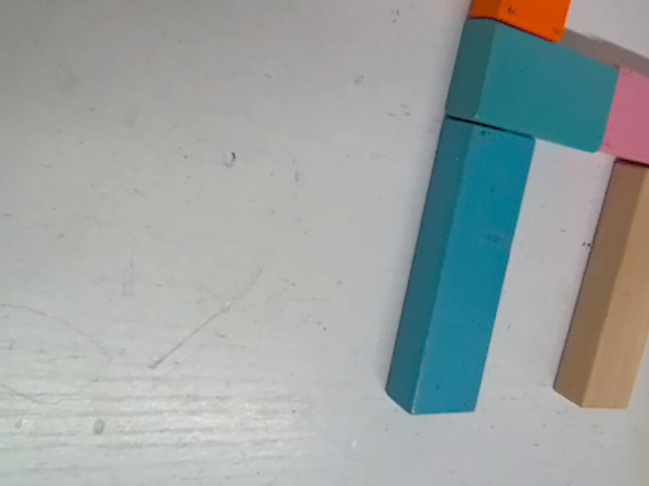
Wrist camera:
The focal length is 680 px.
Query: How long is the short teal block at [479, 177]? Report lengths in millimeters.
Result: ~89 millimeters
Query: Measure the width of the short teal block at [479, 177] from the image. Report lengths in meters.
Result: ~0.031 meters
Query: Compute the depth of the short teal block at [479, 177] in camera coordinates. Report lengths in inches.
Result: ~8.4 inches
